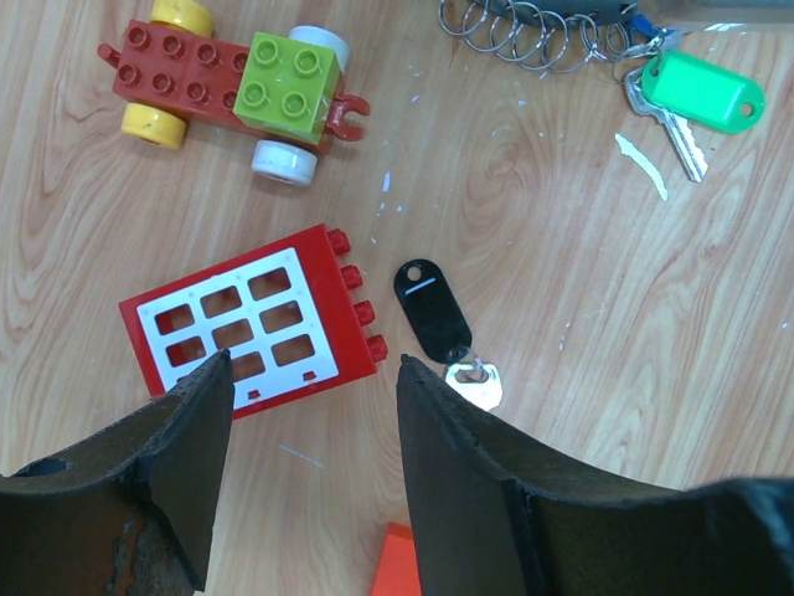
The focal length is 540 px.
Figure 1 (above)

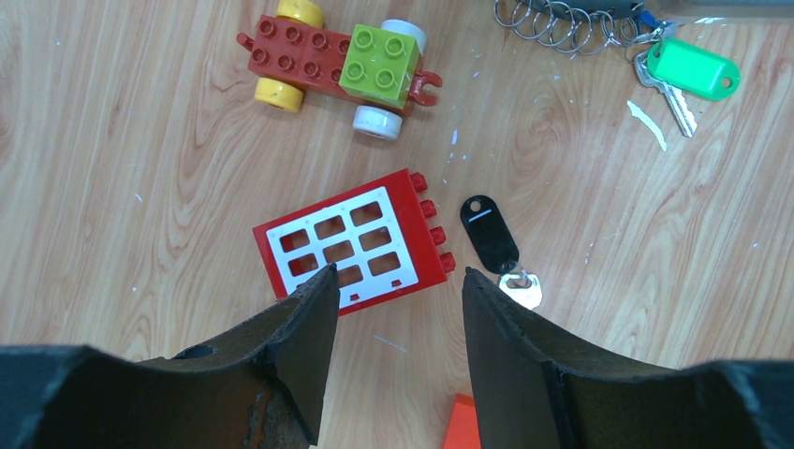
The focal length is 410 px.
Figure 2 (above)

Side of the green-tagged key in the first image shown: right.
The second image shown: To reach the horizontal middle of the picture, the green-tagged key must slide left.
